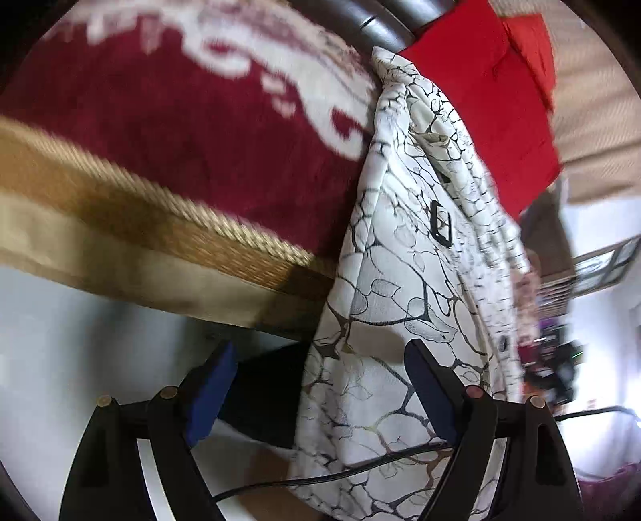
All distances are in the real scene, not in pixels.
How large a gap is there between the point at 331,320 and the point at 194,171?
91 mm

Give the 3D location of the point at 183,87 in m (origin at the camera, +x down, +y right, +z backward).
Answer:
(-0.089, -0.064, -0.077)

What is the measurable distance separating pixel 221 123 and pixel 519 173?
775mm

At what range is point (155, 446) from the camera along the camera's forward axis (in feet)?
0.156

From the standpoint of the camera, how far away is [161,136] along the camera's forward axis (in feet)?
0.252

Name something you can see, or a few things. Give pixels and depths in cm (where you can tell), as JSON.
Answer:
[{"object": "thin black cable", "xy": [321, 478]}, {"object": "white garment", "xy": [405, 280]}, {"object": "floral blanket", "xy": [180, 132], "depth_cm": 8.2}]

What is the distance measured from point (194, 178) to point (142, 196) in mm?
24

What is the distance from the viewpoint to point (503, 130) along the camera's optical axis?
411 mm

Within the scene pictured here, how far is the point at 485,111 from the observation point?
0.380m

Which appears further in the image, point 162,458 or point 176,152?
point 176,152

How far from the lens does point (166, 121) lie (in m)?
0.077

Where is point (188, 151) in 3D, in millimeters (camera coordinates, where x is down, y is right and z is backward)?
(-54, -57, -86)

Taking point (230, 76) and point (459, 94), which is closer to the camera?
point (230, 76)

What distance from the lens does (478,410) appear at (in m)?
0.062

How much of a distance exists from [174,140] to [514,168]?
2.535 feet

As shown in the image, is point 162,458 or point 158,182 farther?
point 158,182

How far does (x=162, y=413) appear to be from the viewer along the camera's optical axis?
2.42 inches

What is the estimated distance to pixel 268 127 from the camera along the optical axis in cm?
11.0
